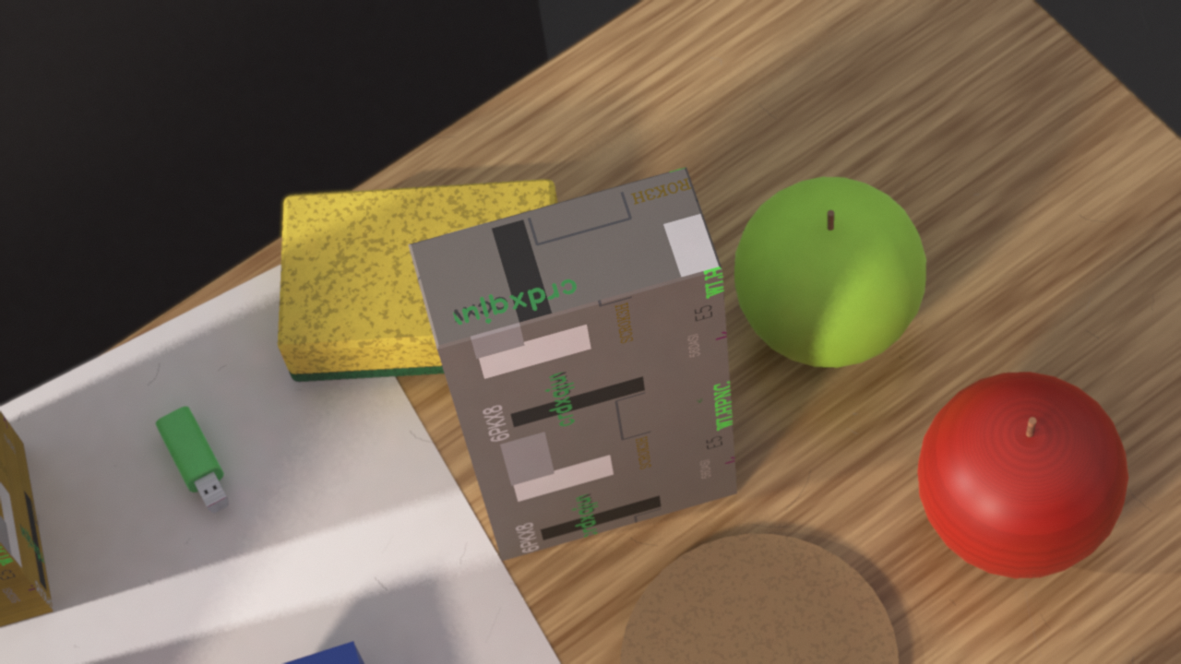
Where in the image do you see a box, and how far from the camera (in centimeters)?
[586, 360], 72.6 centimeters

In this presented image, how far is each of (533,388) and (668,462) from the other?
9.1 centimetres

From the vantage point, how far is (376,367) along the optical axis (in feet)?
2.863

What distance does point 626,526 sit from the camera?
2.772ft

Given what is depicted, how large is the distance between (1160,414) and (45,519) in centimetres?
41.1

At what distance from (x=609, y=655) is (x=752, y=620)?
5.2 centimetres

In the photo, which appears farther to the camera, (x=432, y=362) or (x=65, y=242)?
(x=65, y=242)

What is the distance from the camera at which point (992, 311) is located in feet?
2.865

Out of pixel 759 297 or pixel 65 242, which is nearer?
pixel 759 297

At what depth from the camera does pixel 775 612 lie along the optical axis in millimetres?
820

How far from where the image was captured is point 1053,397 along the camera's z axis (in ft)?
2.580

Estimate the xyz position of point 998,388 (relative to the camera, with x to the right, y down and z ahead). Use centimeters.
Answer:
(13.8, 1.9, 79.2)

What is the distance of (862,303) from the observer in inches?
32.24

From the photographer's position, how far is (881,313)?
823 mm

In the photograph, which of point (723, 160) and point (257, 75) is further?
point (257, 75)

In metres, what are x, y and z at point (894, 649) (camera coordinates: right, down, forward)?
(0.105, 0.110, 0.811)

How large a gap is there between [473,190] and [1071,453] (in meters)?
0.249

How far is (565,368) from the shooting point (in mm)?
727
